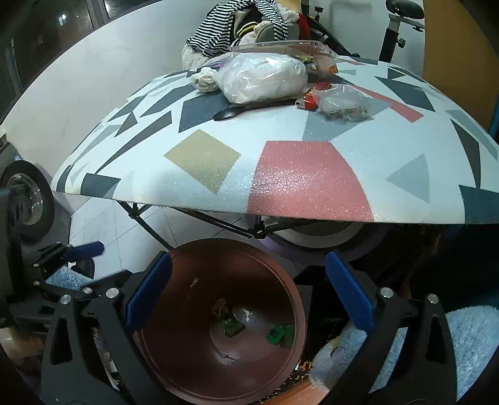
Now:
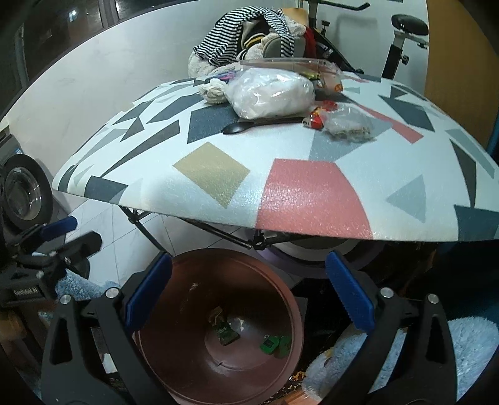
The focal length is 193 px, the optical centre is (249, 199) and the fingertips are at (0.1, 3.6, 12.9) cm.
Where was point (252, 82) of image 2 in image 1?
[241, 66]
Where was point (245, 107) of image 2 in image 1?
[235, 91]
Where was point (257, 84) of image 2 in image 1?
[246, 68]
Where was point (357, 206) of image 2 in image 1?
[356, 187]
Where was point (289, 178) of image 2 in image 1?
[281, 159]
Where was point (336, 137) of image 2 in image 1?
[330, 117]
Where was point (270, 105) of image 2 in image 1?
[260, 88]
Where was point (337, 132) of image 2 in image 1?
[332, 112]
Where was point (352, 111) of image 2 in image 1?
[346, 90]
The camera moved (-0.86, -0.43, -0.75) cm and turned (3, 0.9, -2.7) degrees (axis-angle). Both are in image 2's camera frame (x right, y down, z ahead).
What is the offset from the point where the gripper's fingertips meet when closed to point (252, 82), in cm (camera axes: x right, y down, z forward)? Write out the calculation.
Same point in image 1: (241, 66)
Lens distortion: too large to triangulate
Depth ≈ 20.1 cm
Right of the camera ≈ 0.3 cm
Down from the camera ≈ -14.1 cm
From the fingertips = (right, down, depth) - fingertips = (0.3, -14.1, 20.1) - (0.1, 3.6, 12.9) = (0.2, -17.7, 7.2) cm
Would closing now pinch that exact spot? no
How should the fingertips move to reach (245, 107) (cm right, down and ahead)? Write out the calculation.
Same point in image 1: (235, 91)
Lens distortion: too large to triangulate
Depth ≈ 20.2 cm
Right of the camera ≈ -0.5 cm
Down from the camera ≈ -10.6 cm
From the fingertips = (right, down, depth) - fingertips = (-0.5, -10.6, 20.2) - (0.1, 3.6, 12.9) = (-0.6, -14.2, 7.3) cm
Would closing now pinch that exact spot? no
